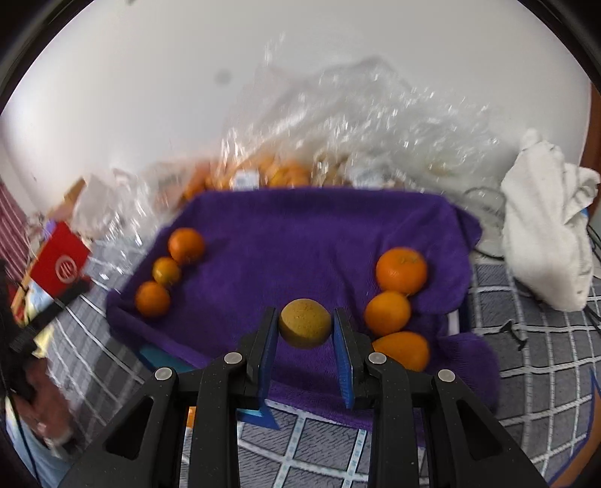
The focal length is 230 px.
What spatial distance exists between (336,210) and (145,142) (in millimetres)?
512

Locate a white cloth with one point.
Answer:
(545, 233)

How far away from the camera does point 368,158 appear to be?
26.6cm

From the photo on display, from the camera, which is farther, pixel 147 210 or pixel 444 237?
pixel 147 210

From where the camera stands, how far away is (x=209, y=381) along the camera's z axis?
0.063 m

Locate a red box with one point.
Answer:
[60,263]

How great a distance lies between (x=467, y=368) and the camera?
101 mm

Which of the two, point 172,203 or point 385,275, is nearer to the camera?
point 385,275

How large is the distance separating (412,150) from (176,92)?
429mm

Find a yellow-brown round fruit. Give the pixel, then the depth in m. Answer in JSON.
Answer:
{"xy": [305, 327], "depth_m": 0.104}

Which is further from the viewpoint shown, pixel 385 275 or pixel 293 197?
pixel 293 197

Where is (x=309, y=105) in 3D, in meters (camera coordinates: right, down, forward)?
(0.007, -0.220, 0.288)

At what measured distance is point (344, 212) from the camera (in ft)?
0.822

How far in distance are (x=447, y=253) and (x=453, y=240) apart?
0.014 m

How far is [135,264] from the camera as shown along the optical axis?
286 mm

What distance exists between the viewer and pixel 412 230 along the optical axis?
213mm

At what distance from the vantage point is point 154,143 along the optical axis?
0.420 metres

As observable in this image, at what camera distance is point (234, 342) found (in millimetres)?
180

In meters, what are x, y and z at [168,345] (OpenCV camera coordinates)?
(-0.107, 0.070, 0.149)

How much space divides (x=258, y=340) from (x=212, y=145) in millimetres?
432
